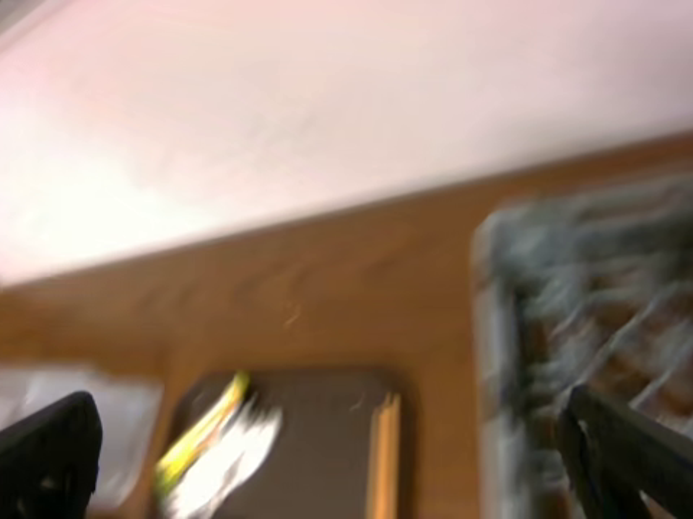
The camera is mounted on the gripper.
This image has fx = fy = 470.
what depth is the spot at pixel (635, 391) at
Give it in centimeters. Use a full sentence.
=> From the viewpoint of this photo, the spot at pixel (635, 391) is 35.6cm away.
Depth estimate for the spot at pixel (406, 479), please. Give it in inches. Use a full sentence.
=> The estimated depth of the spot at pixel (406, 479) from the camera is 16.1in.
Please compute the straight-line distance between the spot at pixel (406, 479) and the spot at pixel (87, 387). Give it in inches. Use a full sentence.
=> The spot at pixel (406, 479) and the spot at pixel (87, 387) sit about 20.2in from each other.
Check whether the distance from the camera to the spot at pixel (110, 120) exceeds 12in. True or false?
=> True
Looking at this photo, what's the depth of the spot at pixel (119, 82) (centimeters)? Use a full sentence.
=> The range from the camera to the spot at pixel (119, 82) is 48.1cm.
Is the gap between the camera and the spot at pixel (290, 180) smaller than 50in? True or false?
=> True
